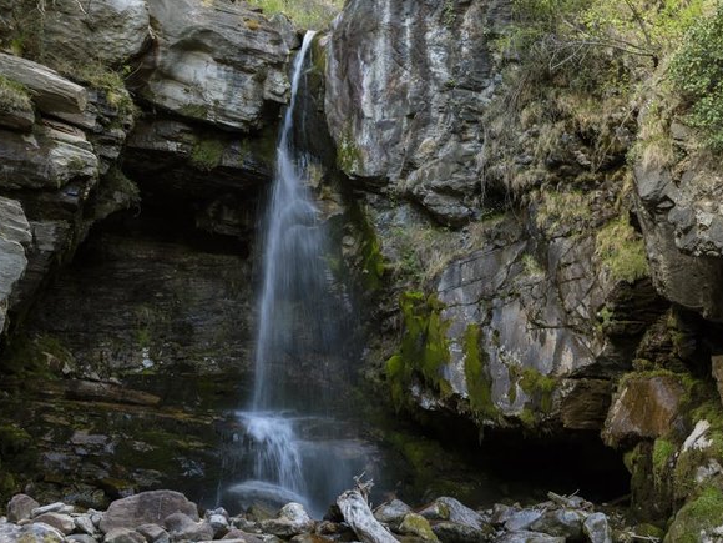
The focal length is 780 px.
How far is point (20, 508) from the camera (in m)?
8.273
